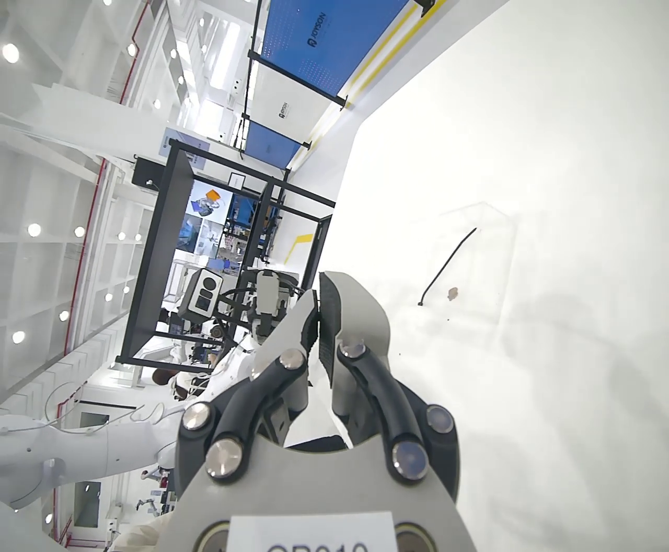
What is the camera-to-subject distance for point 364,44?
74.27 inches

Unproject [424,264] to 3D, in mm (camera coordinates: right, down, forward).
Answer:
(116, -21, 297)

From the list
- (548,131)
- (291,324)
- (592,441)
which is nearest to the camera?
(291,324)

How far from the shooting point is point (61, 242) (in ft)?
11.58

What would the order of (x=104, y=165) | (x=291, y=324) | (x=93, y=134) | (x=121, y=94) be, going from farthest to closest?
(x=104, y=165)
(x=121, y=94)
(x=93, y=134)
(x=291, y=324)

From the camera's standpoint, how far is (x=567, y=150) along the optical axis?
0.18 meters

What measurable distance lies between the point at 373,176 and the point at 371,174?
10 millimetres

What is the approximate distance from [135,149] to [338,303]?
14.135ft

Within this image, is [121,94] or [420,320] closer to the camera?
[420,320]

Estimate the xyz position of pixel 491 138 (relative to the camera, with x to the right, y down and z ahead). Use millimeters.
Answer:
(173, -152, 245)

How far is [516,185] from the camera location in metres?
0.21

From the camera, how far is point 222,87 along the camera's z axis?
14.517 feet

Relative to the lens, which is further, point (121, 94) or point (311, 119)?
point (121, 94)

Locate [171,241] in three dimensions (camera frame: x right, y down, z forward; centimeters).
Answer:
(-64.0, -17.1, 101.3)

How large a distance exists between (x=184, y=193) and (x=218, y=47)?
5179 millimetres

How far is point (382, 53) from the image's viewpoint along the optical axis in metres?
1.94

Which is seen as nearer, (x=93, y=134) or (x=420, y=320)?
(x=420, y=320)

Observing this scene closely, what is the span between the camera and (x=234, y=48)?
13.476ft

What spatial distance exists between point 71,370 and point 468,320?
18.115 ft

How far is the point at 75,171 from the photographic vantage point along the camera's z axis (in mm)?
3332

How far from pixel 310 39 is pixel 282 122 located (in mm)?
1402

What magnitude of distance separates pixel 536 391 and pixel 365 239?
327 mm

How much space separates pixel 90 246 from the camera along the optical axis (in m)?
3.97
